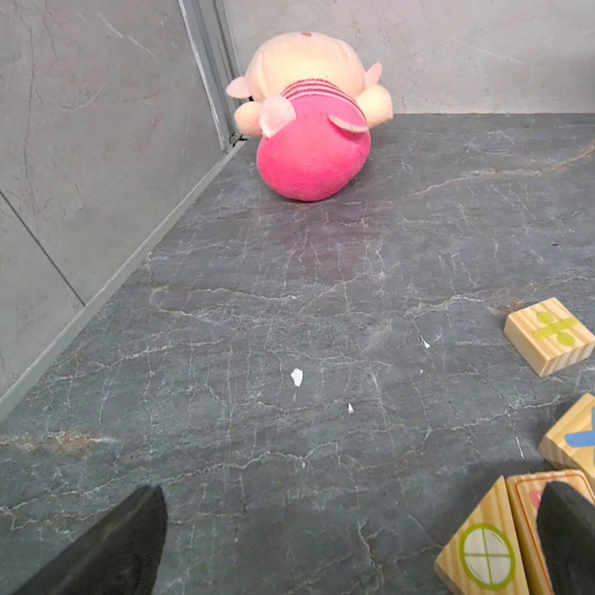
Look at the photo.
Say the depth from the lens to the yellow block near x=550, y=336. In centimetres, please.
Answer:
18.9
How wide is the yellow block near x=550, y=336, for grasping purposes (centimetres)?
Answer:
3.2
